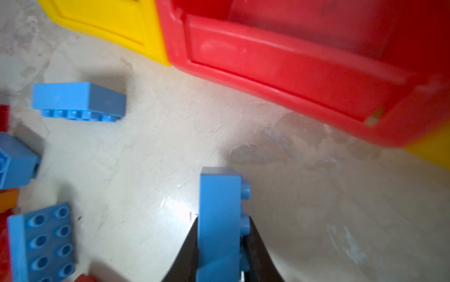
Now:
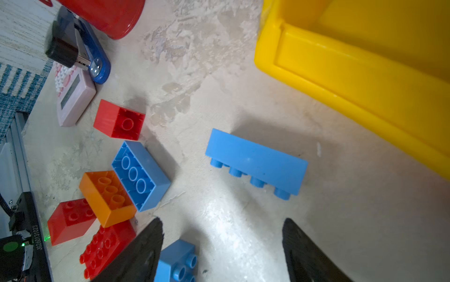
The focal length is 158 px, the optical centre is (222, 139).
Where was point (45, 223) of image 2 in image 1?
out of view
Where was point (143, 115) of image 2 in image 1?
[6, 106]
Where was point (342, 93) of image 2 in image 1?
[93, 24]
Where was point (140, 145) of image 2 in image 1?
[3, 133]
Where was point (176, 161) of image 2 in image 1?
[42, 136]
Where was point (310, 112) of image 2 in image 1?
[124, 57]
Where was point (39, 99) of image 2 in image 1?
out of view
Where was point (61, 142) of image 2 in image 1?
out of view
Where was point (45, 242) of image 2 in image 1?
out of view
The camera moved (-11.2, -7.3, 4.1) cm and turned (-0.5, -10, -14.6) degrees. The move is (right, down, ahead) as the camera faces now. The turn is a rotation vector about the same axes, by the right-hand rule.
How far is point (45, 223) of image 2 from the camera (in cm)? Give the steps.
Match in image 1: out of view, so can't triangulate
Depth: about 27.1 cm
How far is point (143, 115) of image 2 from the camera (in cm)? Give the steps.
Match in image 1: (6, 106)
Lens distortion: small
Without the rotation = (6, 106) rotated by (0.5, 10, 14.6) degrees = (82, 70)
Parallax in x = 82 - 143 = -61 px
Pixels from centre = 82 - 222 = -140 px
Depth = (focal length * move right - pixels from centre * move ahead) / parallax = (158 * (-11.2) - (-140) * 4.1) / (-61) = (-1769.6 - (-574)) / (-61) = -1195.6 / (-61) = 19.6 cm
